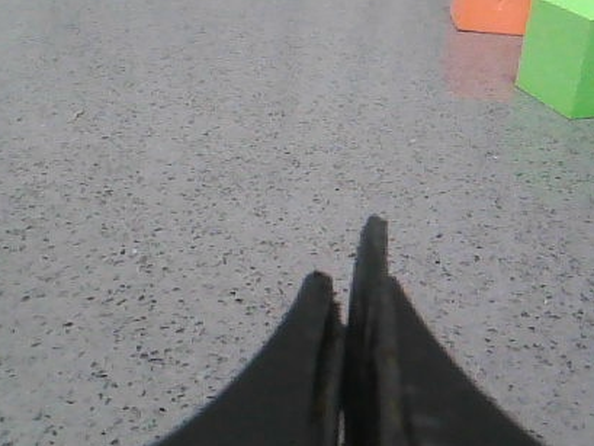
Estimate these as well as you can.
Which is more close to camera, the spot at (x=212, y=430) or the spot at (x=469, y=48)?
The spot at (x=212, y=430)
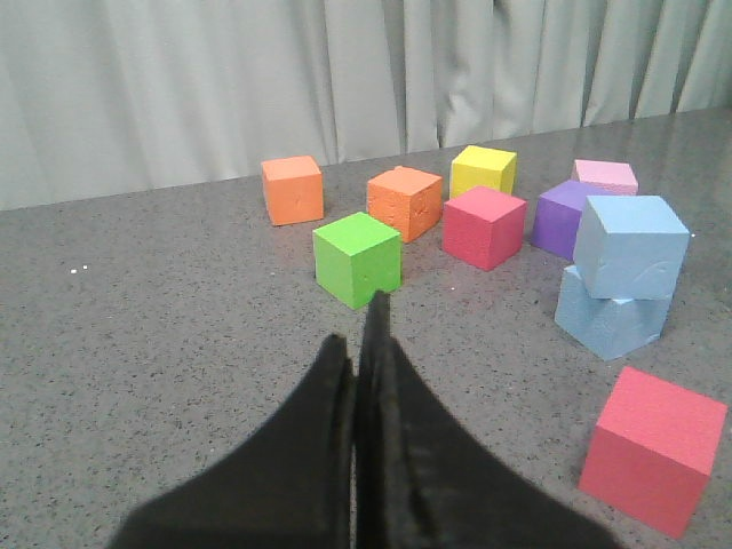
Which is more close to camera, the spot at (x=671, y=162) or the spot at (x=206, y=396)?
The spot at (x=206, y=396)
